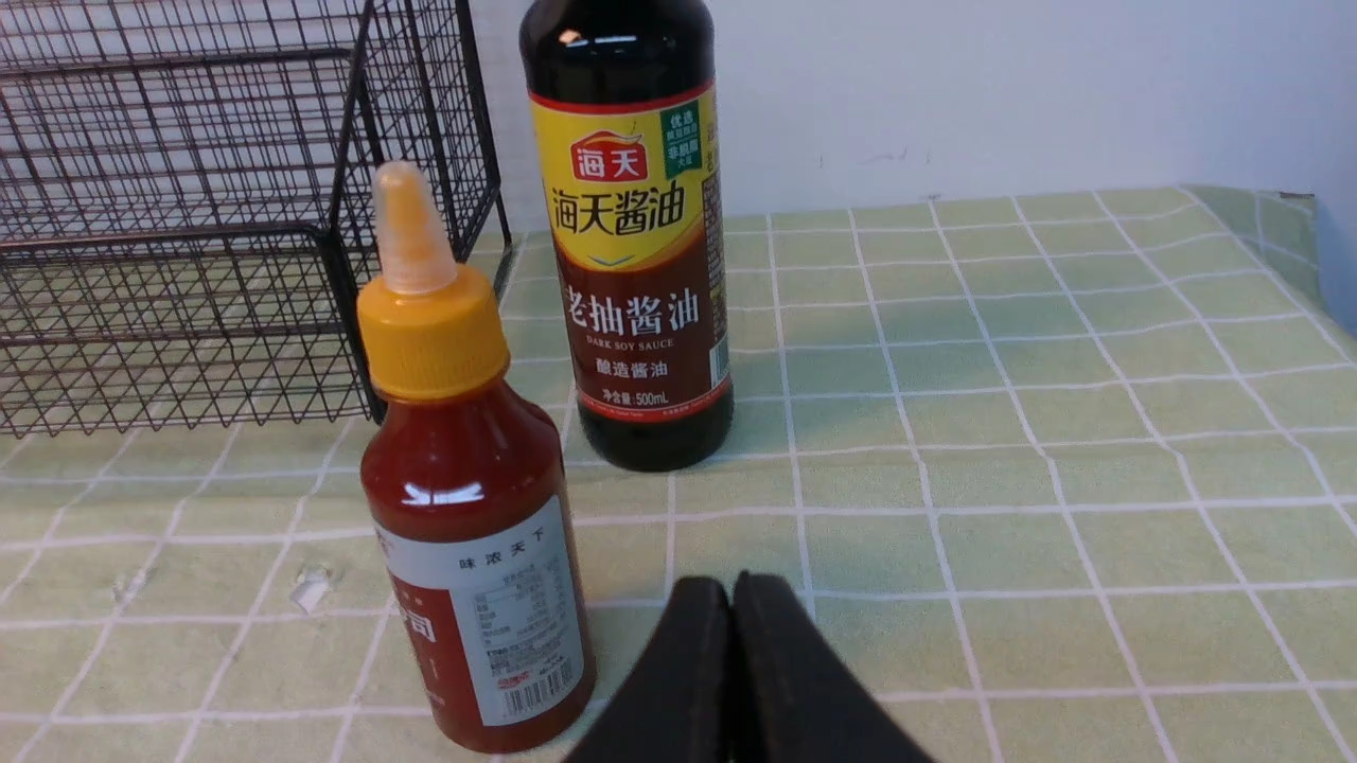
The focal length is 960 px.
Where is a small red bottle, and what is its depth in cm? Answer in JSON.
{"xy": [473, 529], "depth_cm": 23.7}
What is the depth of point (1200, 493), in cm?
35.9
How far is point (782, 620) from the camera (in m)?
0.10
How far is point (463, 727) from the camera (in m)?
0.28
